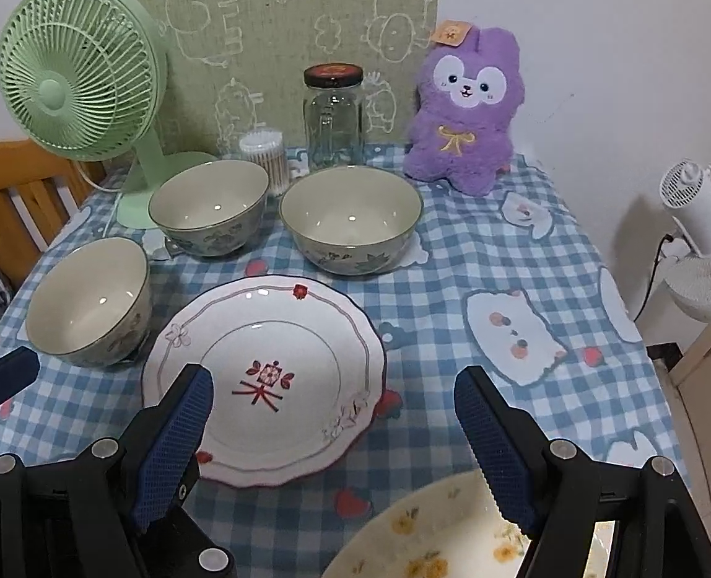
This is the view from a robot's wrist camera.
**Question:** How much distance separates the camera from point (237, 44)? Roughly is fine.
**Answer:** 17 inches

**Question:** At what distance from the camera does point (145, 100) appear? Roughly is fine.
**Answer:** 12 inches

**Question:** Given point (459, 361) and point (565, 147), return the one closer to the camera.
**Answer:** Point (459, 361)

**Question:** What is the depth value of point (76, 418)? Roughly is fine.
**Answer:** 10 inches

**Question:** Which of point (244, 401) and point (229, 114) is at the greater distance from the camera?
**Answer:** Point (229, 114)

